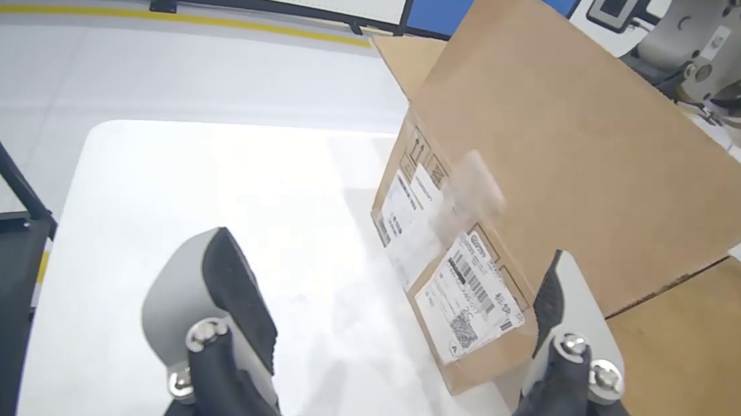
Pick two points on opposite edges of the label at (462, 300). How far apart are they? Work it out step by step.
Physical span ≈ 7.8 cm
Edge pixels: (441, 261), (485, 343)
Span in the image = √((485 − 441)² + (343 − 261)²) = 93 px
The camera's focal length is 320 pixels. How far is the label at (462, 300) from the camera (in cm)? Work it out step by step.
Depth = focal length × physical span / span in the image = 320 × 7.8 / 93 = 26.8 cm
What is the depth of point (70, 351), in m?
0.23
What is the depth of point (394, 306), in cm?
34.7
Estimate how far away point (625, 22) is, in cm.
24.7
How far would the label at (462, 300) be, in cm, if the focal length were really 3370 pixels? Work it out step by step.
Depth = focal length × physical span / span in the image = 3370 × 7.8 / 93 = 282.6 cm
